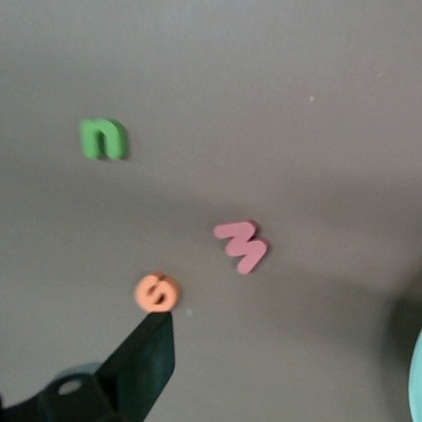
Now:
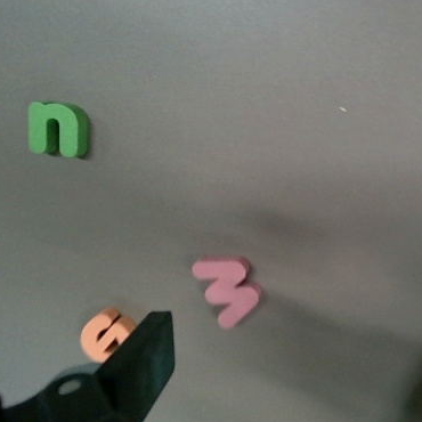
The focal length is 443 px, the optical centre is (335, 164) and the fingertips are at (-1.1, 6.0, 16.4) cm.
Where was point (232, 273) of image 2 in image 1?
[244, 231]
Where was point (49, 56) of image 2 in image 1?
[90, 85]
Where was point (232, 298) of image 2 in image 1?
[246, 250]
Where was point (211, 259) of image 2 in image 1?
[227, 223]
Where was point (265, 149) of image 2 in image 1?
[257, 136]
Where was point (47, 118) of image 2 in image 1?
[95, 130]
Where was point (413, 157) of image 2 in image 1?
[367, 128]
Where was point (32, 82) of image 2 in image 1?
[80, 105]
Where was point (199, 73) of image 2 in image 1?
[201, 84]
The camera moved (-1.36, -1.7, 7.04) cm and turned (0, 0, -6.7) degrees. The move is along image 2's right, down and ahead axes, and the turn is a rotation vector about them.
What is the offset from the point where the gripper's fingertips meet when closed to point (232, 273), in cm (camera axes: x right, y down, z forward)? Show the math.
Match in image 1: (244, 231)
Lens distortion: small
With the camera's turn undone = (244, 231) rotated by (0, 0, 6.7) degrees = (237, 220)
Shift in y = 220 - 273 = -53 px
Pixels from centre = 220 - 164 = 56 px
Depth = (focal length * move down - pixels from centre * move ahead) / shift = (443 * (-1.7) - 56 * 7.04) / (-53) = (-753.1 - 394.24) / (-53) = -1147.34 / (-53) = 21.6 cm
Right of the camera = (x - centre x) * depth / focal length = (232 - 335) * 21.6 / 443 = -5.0 cm
Down from the camera = (y - centre y) * depth / focal length = (273 - 164) * 21.6 / 443 = 5.3 cm
From the fingertips = (right, down, depth) - fingertips = (-5.0, 5.3, 21.6) - (-1.1, 6.0, 16.4) = (-3.9, -0.7, 5.2) cm
Between the fingers? no
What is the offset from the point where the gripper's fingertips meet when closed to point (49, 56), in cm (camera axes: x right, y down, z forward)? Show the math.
Match in image 1: (90, 85)
Lens distortion: small
With the camera's turn undone = (90, 85) rotated by (0, 0, 6.7) degrees = (101, 57)
Shift in x = 101 - 49 = 52 px
Pixels from centre = 101 - 335 = -234 px
Depth = (focal length * move right - pixels from centre * move ahead) / shift = (443 * (-1.36) - (-234) * 7.04) / 52 = (-602.48 - (-1647.36)) / 52 = 1044.88 / 52 = 20.1 cm
Right of the camera ≈ -13.1 cm
Down from the camera ≈ -5.0 cm
From the fingertips = (right, down, depth) - fingertips = (-13.1, -5.0, 20.1) - (-1.1, 6.0, 16.4) = (-12.0, -11.0, 3.7) cm
Between the fingers? no
